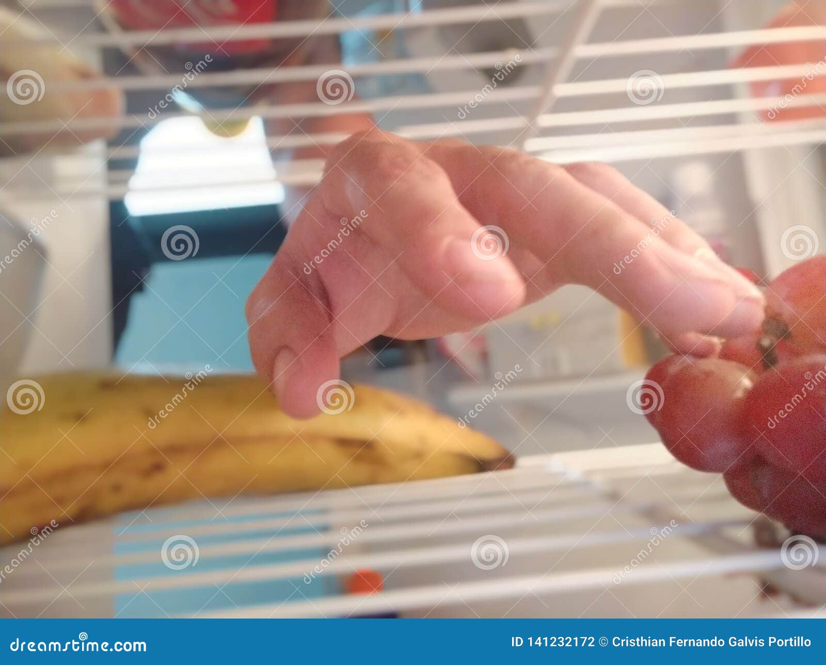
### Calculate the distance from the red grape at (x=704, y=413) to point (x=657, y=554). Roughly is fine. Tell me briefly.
The distance from the red grape at (x=704, y=413) to point (x=657, y=554) is 3 cm.

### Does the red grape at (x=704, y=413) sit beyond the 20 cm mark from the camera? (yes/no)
No

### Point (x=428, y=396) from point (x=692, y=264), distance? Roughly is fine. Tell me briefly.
A string stretched from point (x=428, y=396) to point (x=692, y=264) would measure 6 cm.

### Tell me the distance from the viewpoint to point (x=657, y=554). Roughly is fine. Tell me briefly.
In camera coordinates, point (x=657, y=554) has a depth of 14 cm.

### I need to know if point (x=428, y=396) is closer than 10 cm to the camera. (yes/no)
No

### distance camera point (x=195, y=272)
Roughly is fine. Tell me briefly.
From the lens, point (x=195, y=272) is about 15 cm away.

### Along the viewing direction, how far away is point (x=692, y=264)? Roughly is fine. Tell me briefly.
From where the picture was taken, point (x=692, y=264) is about 14 cm away.

